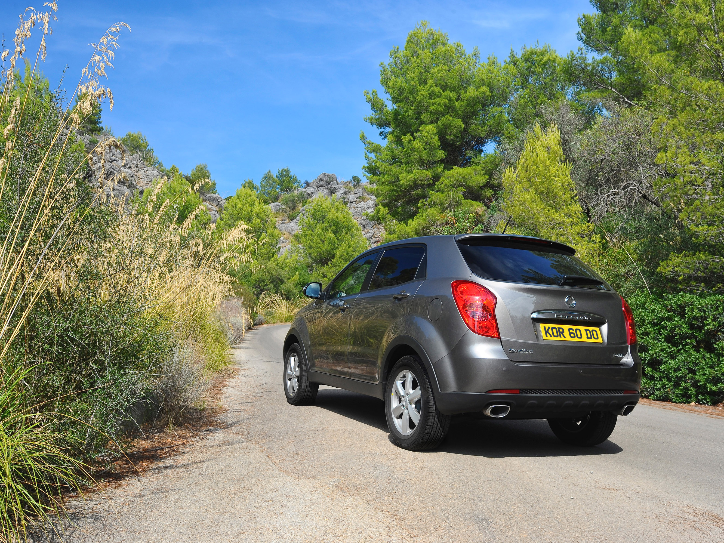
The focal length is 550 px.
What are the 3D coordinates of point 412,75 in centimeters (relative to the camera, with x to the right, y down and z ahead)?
(318, -1233, 3469)

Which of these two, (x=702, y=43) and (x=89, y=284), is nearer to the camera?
(x=89, y=284)

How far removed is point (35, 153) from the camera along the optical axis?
414 cm

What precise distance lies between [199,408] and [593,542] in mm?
4776

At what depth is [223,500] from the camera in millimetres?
3563

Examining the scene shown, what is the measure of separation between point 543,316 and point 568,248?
1167 millimetres

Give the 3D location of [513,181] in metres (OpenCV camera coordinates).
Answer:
(4.72, -2.83, 17.26)

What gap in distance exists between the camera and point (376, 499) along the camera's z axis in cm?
358

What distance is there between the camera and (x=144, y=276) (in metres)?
5.39

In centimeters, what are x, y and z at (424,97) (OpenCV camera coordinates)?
(382, -1065, 3382)

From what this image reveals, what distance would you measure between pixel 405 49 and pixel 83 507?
37.2 metres

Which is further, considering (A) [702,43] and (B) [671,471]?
(A) [702,43]

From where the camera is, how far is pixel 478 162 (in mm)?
33606

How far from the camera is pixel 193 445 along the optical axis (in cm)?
505

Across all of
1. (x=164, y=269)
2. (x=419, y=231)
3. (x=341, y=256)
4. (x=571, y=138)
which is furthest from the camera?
(x=341, y=256)

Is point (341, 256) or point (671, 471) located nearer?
point (671, 471)

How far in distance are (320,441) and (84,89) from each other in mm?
3538

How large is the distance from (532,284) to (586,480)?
1.53 metres

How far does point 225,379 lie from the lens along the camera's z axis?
9363 mm

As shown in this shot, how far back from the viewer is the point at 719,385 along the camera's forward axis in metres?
8.45

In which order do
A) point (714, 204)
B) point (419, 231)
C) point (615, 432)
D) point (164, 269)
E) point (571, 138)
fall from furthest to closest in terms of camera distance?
1. point (419, 231)
2. point (571, 138)
3. point (714, 204)
4. point (164, 269)
5. point (615, 432)

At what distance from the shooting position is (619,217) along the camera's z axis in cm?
1676

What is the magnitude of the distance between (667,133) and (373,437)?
9.20 meters
